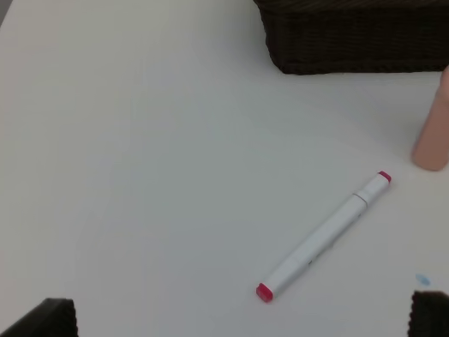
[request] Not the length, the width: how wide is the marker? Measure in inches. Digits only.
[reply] 0.6
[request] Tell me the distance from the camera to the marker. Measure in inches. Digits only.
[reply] 15.1
